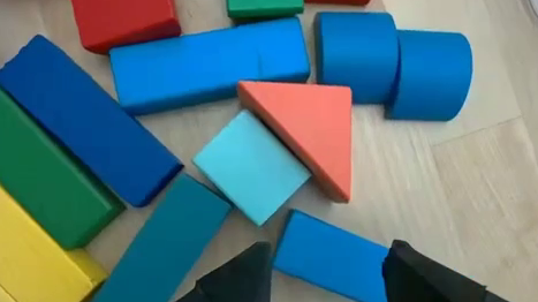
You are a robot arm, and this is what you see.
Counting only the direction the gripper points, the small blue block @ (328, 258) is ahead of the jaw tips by 3.3 cm.
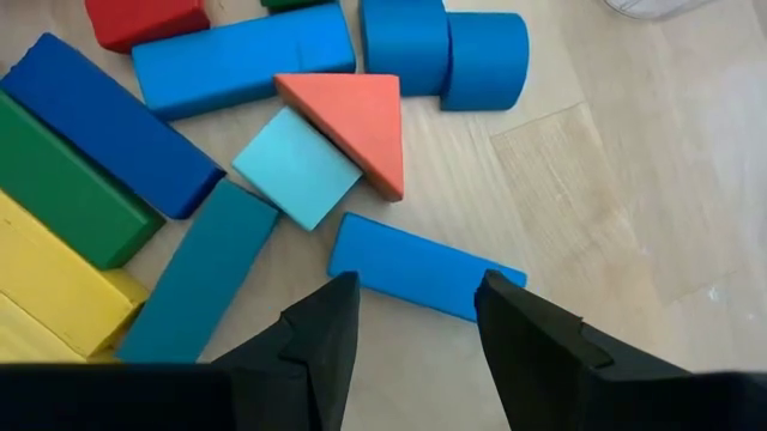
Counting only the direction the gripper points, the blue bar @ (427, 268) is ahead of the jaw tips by 3.4 cm.
